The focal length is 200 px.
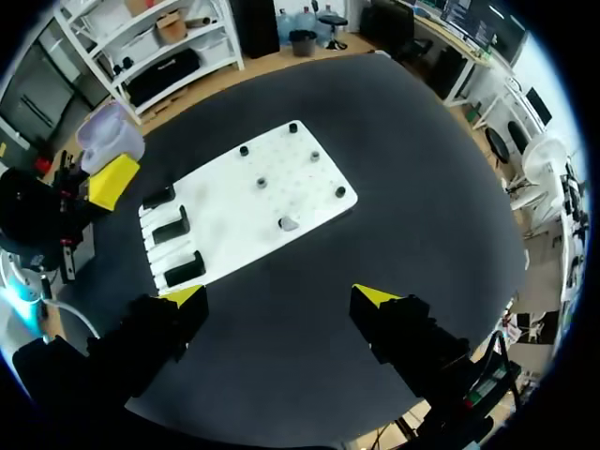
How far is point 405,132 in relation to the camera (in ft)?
0.913

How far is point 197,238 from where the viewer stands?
241 mm

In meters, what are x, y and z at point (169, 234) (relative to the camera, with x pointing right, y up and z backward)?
(-0.154, -0.020, -0.226)

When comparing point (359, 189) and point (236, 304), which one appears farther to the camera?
point (359, 189)

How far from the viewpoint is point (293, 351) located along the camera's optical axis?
0.656 ft

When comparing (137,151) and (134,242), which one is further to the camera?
(134,242)

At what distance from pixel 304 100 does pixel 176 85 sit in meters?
1.735

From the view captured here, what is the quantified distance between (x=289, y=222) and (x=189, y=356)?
0.752 ft

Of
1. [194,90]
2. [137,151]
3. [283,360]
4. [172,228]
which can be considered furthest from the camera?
[194,90]

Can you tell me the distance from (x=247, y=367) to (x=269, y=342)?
0.157ft

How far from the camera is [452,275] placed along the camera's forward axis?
0.680ft

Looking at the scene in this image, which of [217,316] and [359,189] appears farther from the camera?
[359,189]

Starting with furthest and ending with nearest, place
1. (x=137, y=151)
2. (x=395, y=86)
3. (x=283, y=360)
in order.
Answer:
(x=395, y=86) → (x=283, y=360) → (x=137, y=151)

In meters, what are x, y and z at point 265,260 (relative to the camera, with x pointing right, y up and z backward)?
(-0.026, -0.049, -0.234)

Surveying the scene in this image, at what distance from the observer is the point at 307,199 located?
0.809 ft

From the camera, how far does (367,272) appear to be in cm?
22.2

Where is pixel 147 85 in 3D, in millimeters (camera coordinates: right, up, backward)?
(-1246, 1190, -1126)

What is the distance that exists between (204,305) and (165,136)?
0.357 m

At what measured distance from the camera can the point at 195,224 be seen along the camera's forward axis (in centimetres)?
24.7

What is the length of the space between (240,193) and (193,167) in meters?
0.103

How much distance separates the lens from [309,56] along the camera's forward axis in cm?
144.8

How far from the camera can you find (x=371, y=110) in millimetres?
295
